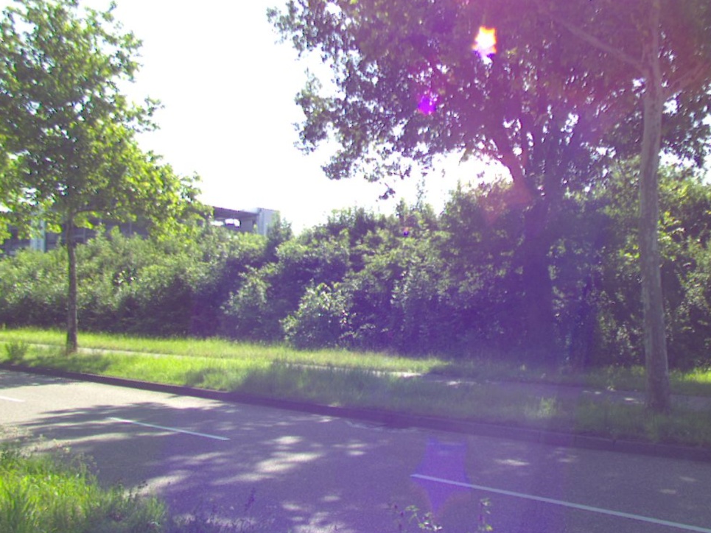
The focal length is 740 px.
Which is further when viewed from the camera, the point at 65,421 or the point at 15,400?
the point at 15,400

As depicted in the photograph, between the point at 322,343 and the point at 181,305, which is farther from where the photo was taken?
the point at 181,305

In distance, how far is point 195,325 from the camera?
36.9m

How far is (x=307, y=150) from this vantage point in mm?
24504

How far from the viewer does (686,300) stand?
2134cm

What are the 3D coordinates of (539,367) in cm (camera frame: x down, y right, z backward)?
(305, 572, -2250)

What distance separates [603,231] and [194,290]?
21722mm

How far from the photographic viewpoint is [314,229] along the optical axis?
1512 inches

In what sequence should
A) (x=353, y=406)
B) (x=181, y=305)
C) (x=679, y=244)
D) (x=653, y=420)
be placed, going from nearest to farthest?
(x=653, y=420)
(x=353, y=406)
(x=679, y=244)
(x=181, y=305)

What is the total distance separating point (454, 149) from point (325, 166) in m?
7.01

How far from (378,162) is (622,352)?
1011cm

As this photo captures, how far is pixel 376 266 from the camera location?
104ft

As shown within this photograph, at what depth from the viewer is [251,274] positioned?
3867 centimetres

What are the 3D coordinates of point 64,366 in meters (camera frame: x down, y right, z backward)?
(2.58, -7.64, -19.58)

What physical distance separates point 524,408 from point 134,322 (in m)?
32.0

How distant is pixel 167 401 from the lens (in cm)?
1449

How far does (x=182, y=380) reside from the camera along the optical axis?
16.1 metres

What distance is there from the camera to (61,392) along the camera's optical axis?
15.7 meters

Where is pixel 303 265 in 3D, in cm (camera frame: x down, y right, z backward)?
(-5, -246, -3549)

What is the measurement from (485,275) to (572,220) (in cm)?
409

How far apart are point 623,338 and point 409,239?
14026mm

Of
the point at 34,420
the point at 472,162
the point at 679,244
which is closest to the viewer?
the point at 34,420

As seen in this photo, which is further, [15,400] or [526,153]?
[526,153]
